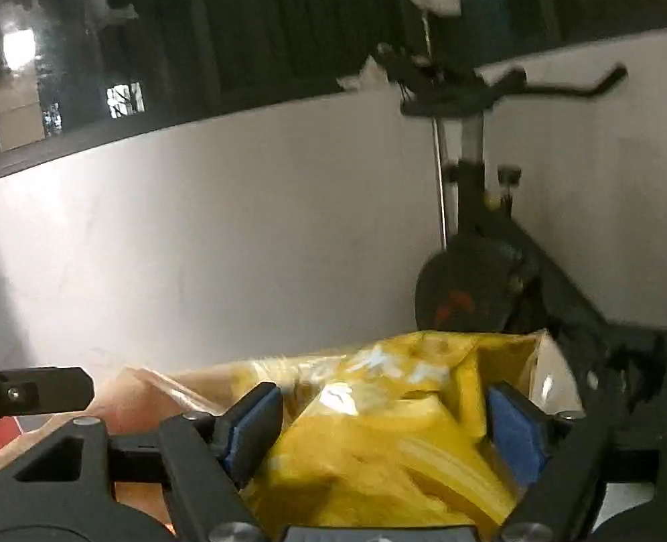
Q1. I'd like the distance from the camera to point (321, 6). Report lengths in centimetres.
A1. Its depth is about 142.6 cm.

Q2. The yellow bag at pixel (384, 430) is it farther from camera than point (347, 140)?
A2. nope

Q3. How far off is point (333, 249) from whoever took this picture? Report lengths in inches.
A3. 53.8 in.

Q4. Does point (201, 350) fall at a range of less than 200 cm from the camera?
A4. yep

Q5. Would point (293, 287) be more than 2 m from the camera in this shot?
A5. nope

